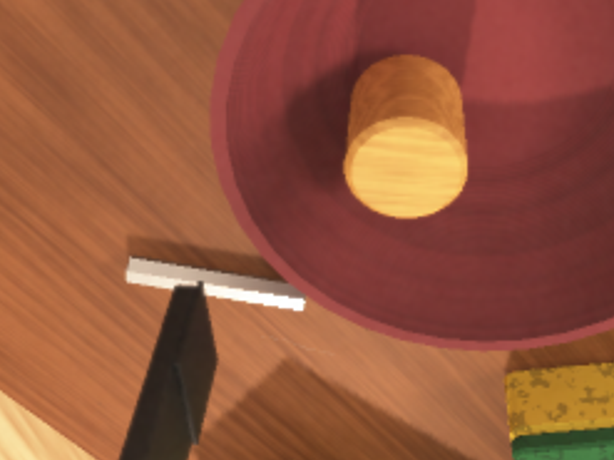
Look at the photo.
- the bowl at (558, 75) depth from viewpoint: 189 millimeters
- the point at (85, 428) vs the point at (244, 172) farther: the point at (85, 428)
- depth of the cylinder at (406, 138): 167 millimeters
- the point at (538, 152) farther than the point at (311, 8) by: 29 millimeters
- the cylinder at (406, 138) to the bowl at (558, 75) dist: 45 millimeters
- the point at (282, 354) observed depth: 258 millimeters
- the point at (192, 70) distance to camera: 202 millimeters
